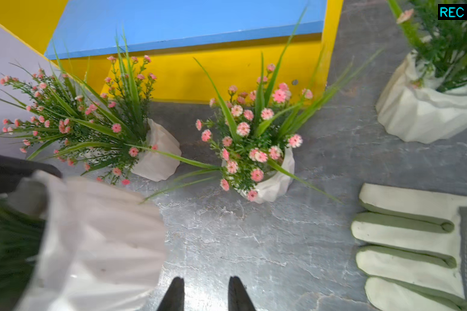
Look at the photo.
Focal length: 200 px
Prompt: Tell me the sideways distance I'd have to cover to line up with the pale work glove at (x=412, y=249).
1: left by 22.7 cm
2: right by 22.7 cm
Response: 2

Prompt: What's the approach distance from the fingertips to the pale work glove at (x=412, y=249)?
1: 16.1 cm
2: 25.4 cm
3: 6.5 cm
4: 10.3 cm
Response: 4

